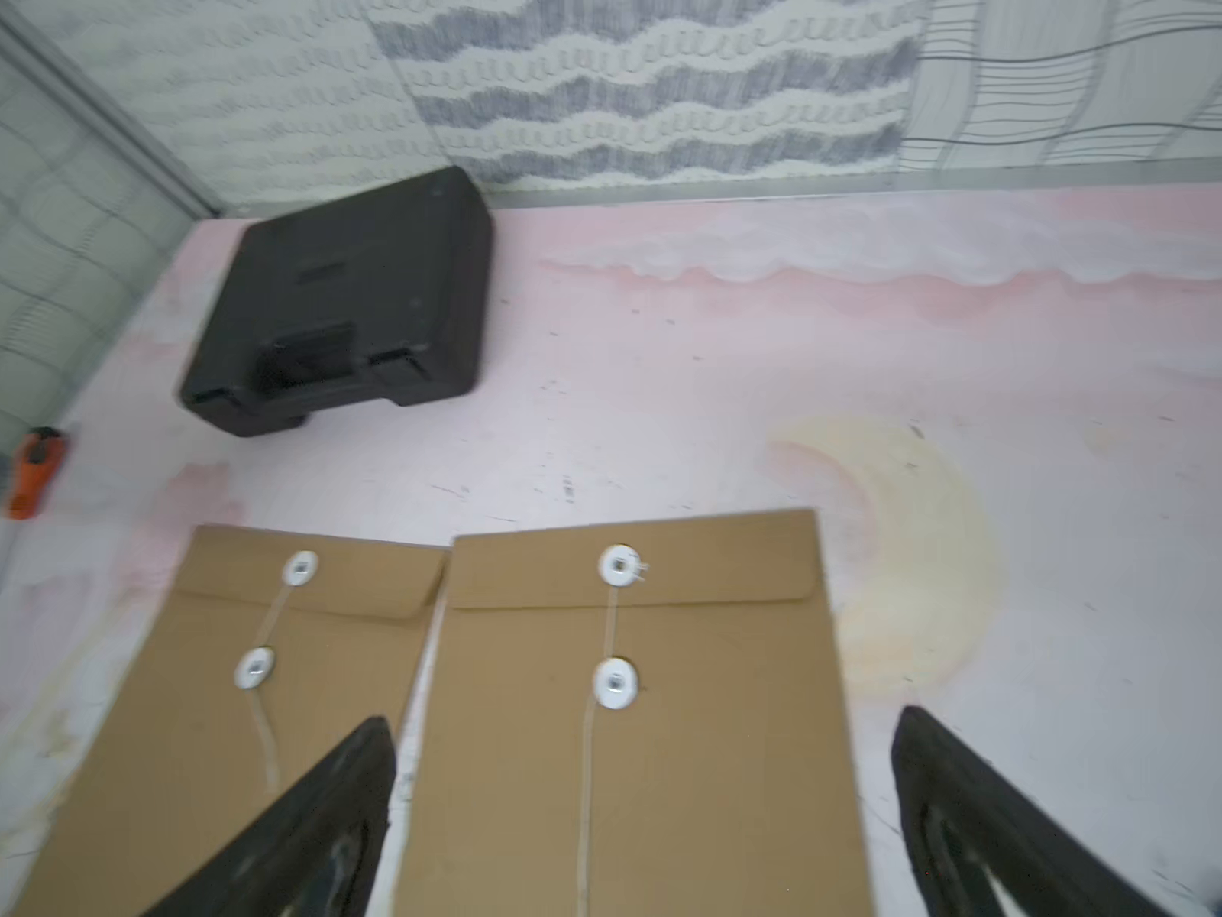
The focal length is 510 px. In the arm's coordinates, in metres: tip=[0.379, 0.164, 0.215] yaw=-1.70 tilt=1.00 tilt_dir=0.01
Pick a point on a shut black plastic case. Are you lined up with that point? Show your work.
Shut black plastic case: at (338, 309)
Going straight down, the gripper lands at: (721, 757)
Offset right in the picture ≈ -0.264 m
Offset up in the picture ≈ 0.275 m
Picture right, in the arm's axes = (cos(yaw), sin(yaw)) = (cos(-1.70), sin(-1.70)) = (-0.129, -0.992)
Picture up, in the arm's axes = (-sin(yaw), cos(yaw)) = (0.992, -0.129)
Move = offset right * picture right + offset up * picture up = -0.264 * (-0.129, -0.992) + 0.275 * (0.992, -0.129) = (0.307, 0.226) m
Goal = tip + move = (0.379, 0.164) + (0.307, 0.226) = (0.686, 0.390) m
Distance to move = sqrt(0.307^2 + 0.226^2) = 0.381 m
Lined up (within 0.02 m)? 0.381 >= 0.02, so no
